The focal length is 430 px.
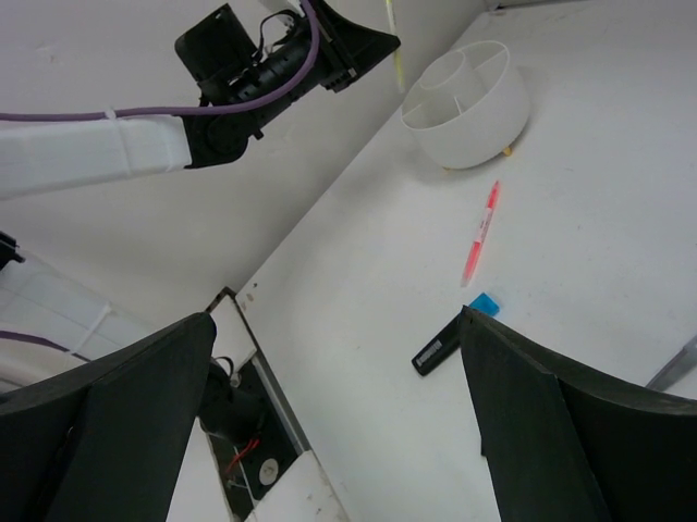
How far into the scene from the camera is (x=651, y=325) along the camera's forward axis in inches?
13.17

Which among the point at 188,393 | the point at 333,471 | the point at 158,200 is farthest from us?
the point at 158,200

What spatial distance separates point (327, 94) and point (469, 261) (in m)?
0.44

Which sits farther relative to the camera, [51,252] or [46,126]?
[51,252]

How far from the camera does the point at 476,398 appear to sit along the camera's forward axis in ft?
0.43

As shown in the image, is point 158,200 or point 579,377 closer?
point 579,377

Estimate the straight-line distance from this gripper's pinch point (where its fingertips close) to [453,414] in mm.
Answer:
295

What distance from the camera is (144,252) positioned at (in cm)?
72.8

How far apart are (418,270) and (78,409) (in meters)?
0.47

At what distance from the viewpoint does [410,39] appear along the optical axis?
2.573ft

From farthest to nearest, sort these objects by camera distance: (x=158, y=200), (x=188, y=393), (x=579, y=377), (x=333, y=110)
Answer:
(x=333, y=110), (x=158, y=200), (x=188, y=393), (x=579, y=377)

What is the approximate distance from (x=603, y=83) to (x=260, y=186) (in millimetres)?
537

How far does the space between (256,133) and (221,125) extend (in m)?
0.04

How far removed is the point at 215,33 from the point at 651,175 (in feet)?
1.43

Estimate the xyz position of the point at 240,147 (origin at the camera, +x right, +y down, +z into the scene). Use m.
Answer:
(-0.116, -0.123, 0.452)

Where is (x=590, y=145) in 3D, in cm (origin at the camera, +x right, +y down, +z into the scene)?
(26.2, -13.0, 46.6)

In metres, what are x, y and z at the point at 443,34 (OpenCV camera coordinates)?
(0.176, -0.434, 0.805)

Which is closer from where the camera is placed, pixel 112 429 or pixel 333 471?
pixel 112 429

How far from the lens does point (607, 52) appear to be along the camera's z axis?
526 millimetres

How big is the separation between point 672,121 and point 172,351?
503 mm

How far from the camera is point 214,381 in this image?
0.49 metres

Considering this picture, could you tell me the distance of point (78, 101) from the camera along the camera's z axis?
615mm

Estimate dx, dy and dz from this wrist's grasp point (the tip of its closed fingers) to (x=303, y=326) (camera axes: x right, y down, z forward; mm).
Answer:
(-62, 71, 466)

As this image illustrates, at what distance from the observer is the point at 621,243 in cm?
38.5

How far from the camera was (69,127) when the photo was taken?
36.6 cm

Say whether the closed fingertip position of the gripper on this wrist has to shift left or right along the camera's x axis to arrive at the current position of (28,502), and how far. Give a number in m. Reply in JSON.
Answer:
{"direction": "left", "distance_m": 0.045}

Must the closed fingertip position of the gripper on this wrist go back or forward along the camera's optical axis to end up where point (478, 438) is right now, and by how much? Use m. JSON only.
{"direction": "forward", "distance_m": 0.223}
